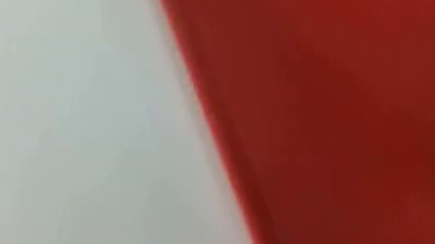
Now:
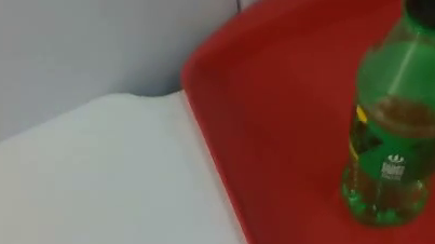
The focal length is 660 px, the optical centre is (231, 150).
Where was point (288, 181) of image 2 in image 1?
[360, 144]
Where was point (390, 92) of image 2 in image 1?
out of view
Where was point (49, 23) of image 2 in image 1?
out of view
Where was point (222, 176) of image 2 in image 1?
[219, 130]
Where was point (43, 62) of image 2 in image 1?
out of view
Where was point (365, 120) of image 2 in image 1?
out of view
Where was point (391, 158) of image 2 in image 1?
out of view
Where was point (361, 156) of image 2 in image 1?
out of view
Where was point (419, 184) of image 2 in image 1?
out of view
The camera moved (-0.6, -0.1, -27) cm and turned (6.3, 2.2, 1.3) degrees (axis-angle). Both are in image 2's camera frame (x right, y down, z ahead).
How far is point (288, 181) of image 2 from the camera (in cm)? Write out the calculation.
In image 1: (360, 144)
Lens distortion: small
Corrected for the turn = (360, 144) rotated by (-6.3, -2.2, -1.3) degrees = (335, 214)
Shift in x = 335 − 288 = 47 px
Pixels from centre = 335 − 231 = 104 px
Depth = (focal length × move right − pixels from centre × move ahead) / shift = (660 × (-0.6) − 104 × (-27)) / 47 = (-396 − (-2808)) / 47 = 2412 / 47 = 51.3 cm
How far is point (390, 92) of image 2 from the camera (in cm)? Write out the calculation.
In image 1: out of view, so can't triangulate
Estimated depth ≈ 33.4 cm
